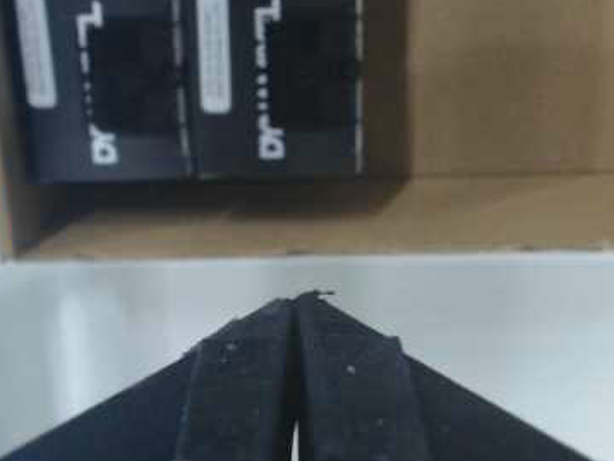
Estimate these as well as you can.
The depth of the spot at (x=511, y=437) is 10.0 cm.
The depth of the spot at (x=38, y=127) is 32.4 cm.
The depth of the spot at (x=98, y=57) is 31.6 cm.
